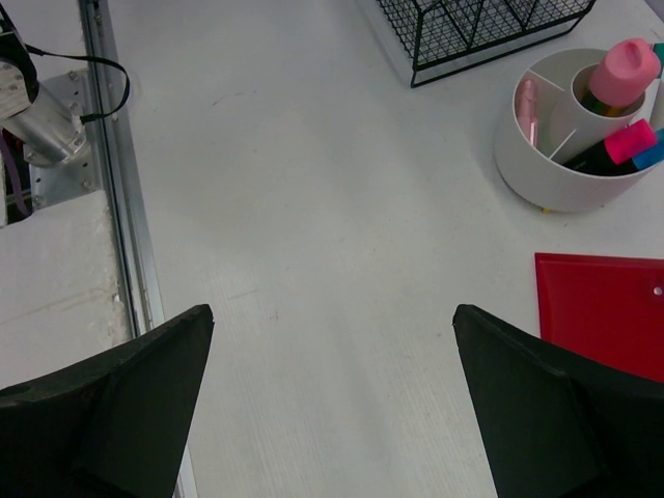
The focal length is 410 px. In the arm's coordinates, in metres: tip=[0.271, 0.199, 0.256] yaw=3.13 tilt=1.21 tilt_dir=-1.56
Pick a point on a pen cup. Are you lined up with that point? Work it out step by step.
Pen cup: pixel (533, 171)
Going straight down, the gripper lands at: (354, 373)
Error right in the image ≈ 0.178 m
Error up in the image ≈ 0.177 m
Image right, in the arm's axes = (cos(yaw), sin(yaw)) = (cos(3.13), sin(3.13)) = (-1.000, 0.012)
Image up, in the arm's axes = (-sin(yaw), cos(yaw)) = (-0.012, -1.000)
Move = error right × image right + error up × image up = 0.178 × (-1.000, 0.012) + 0.177 × (-0.012, -1.000) = (-0.180, -0.175) m
New position = tip + move = (0.271, 0.199) + (-0.180, -0.175) = (0.091, 0.024) m
Length of the move = √((-0.180)² + (-0.175)²) = 0.251 m
Lined up (within 0.02 m)? 0.251 ≥ 0.02, so no
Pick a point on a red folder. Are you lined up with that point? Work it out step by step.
Red folder: pixel (600, 303)
Going straight down, the gripper lands at: (354, 373)
Error right in the image ≈ 0.246 m
Error up in the image ≈ 0.062 m
Image right, in the arm's axes = (cos(yaw), sin(yaw)) = (cos(3.13), sin(3.13)) = (-1.000, 0.012)
Image up, in the arm's axes = (-sin(yaw), cos(yaw)) = (-0.012, -1.000)
Move = error right × image right + error up × image up = 0.246 × (-1.000, 0.012) + 0.062 × (-0.012, -1.000) = (-0.247, -0.059) m
New position = tip + move = (0.271, 0.199) + (-0.247, -0.059) = (0.024, 0.140) m
Length of the move = √((-0.247)² + (-0.059)²) = 0.254 m
Lined up (within 0.02 m)? 0.254 ≥ 0.02, so no
